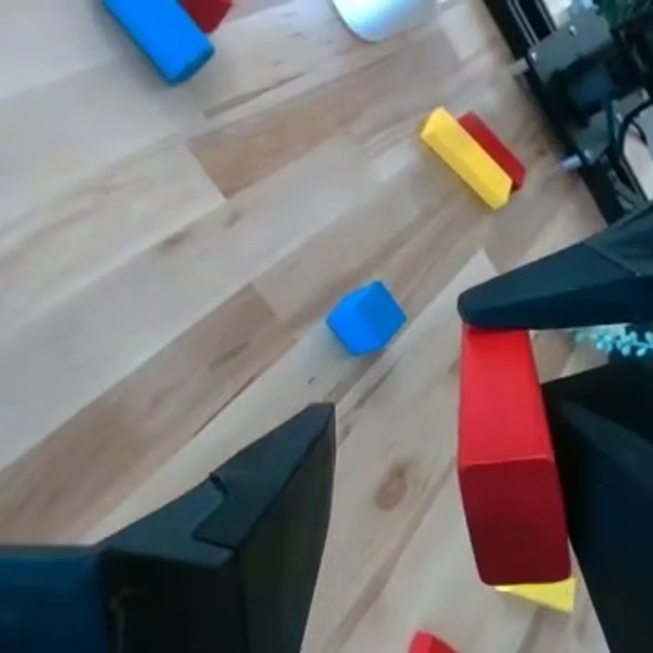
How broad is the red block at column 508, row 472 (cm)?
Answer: 1.4 centimetres.
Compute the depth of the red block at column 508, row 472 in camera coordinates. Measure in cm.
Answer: 8.8 centimetres.
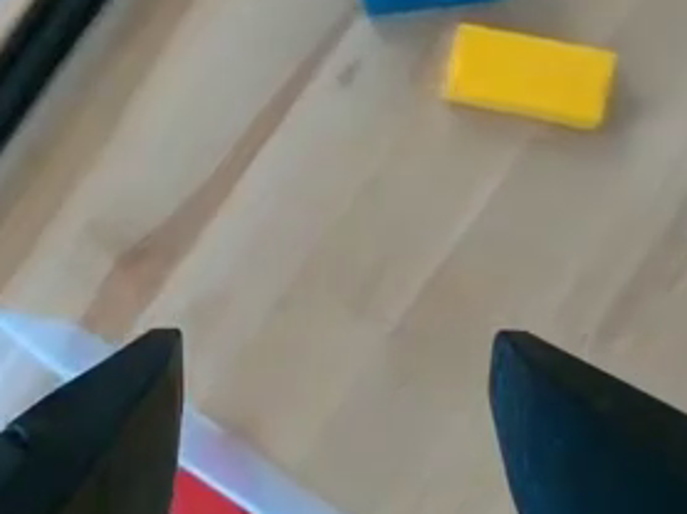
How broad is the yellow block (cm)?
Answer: 3.0 centimetres.
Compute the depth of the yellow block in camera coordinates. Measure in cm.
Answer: 31.3 centimetres.
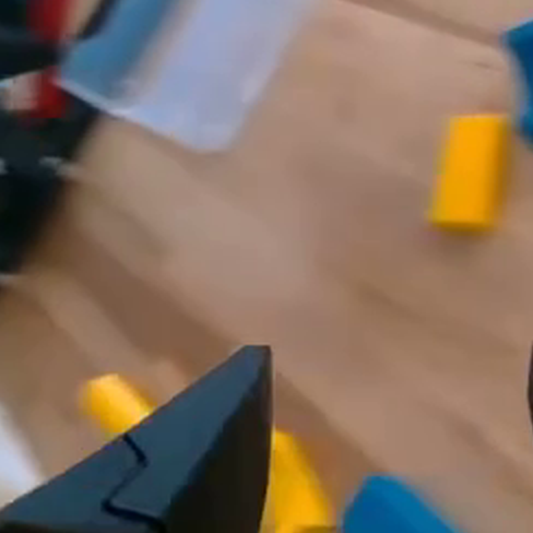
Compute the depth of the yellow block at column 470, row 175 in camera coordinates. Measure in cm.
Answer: 36.9 centimetres.
